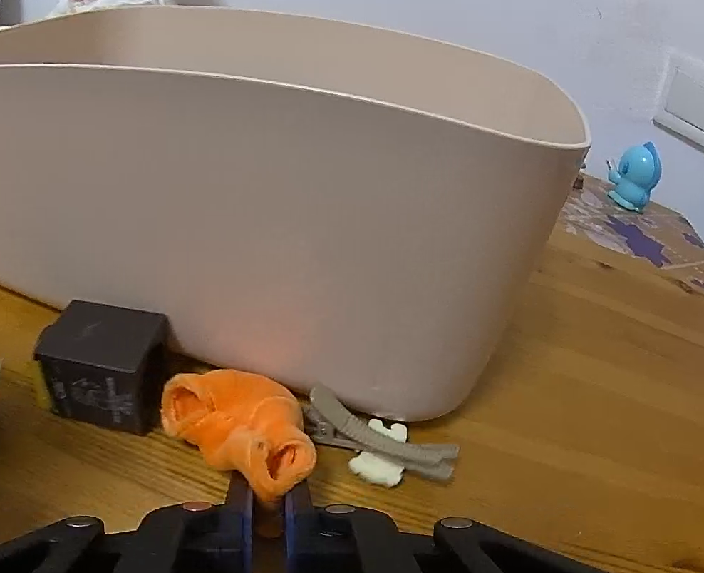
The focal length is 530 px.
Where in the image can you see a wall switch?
(697,101)

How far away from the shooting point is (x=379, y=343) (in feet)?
0.55

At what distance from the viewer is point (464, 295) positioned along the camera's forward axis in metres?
0.15

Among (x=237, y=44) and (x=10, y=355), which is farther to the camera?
(x=237, y=44)

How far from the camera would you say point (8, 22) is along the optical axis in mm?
562

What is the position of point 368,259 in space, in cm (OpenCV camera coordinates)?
(0.5, -0.8, 14.9)

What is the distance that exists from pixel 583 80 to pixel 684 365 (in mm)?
353

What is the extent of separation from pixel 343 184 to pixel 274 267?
0.04 metres

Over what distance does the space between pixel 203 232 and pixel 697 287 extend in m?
0.41

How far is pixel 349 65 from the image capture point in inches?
12.22

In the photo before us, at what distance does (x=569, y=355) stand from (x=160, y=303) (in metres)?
0.20

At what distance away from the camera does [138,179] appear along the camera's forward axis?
0.15m

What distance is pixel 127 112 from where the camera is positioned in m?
0.14

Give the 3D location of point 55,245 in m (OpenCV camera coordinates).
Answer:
(-0.111, -0.019, 0.180)

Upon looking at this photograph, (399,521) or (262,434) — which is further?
(399,521)

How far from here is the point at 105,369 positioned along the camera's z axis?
0.16 metres

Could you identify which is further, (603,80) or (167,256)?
(603,80)

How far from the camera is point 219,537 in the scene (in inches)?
3.46
